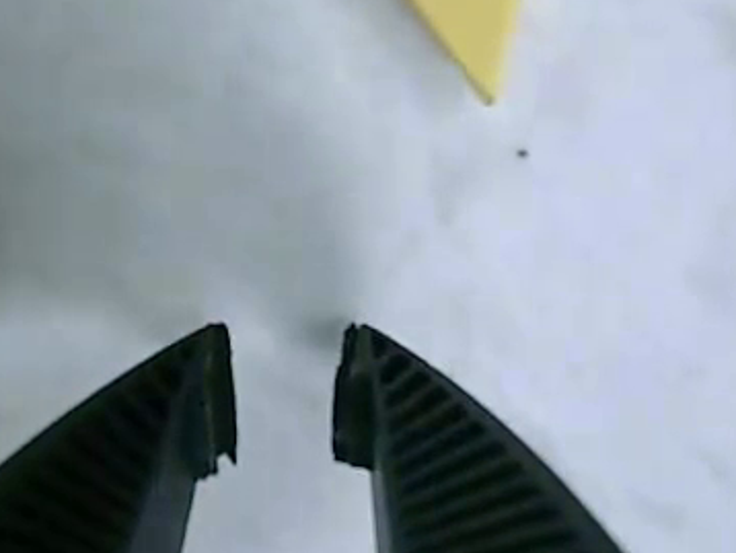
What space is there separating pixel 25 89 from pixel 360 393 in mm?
56

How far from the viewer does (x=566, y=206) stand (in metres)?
0.120

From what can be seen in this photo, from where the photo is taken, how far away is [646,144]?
116 mm

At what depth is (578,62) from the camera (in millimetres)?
110

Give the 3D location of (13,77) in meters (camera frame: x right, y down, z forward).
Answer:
(-0.043, -0.024, 0.109)

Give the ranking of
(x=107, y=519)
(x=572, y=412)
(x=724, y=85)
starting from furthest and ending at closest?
1. (x=572, y=412)
2. (x=724, y=85)
3. (x=107, y=519)

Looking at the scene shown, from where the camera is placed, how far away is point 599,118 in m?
0.114

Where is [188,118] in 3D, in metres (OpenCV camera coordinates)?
(-0.022, -0.020, 0.112)

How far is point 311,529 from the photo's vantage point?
0.149 m

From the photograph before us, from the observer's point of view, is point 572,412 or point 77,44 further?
point 572,412

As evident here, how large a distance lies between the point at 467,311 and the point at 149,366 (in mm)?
44

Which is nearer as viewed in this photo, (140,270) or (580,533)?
(580,533)

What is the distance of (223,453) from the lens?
0.121m

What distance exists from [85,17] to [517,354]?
73 millimetres

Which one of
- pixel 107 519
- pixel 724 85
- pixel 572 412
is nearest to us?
pixel 107 519

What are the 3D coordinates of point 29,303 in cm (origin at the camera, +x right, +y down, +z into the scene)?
(-4.7, 0.4, 12.6)

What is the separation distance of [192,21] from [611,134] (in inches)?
2.06

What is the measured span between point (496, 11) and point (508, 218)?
0.031 meters

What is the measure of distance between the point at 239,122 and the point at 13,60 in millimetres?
28

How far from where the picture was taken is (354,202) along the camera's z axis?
0.119 m

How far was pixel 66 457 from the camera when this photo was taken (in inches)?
3.88

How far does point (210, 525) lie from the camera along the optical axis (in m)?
0.149

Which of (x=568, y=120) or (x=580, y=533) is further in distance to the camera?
(x=568, y=120)
